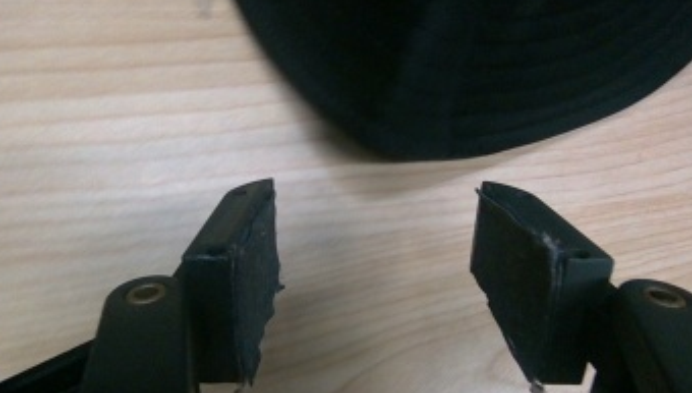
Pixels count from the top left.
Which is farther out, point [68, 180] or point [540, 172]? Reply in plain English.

Point [540, 172], by depth.

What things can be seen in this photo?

A black hat, a light wood-grain tabletop and the two dark jaws of a gripper can be seen.

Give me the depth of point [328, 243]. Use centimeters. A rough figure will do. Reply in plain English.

14cm or so.

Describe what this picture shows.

A gripper's two dark jaws are open above a pale wood-grain surface, with part of a black hat lying in front of them.

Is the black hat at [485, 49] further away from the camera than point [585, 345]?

Yep

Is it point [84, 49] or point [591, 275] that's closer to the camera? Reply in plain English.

Should be point [591, 275].

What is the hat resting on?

The hat is resting on a light wooden surface.

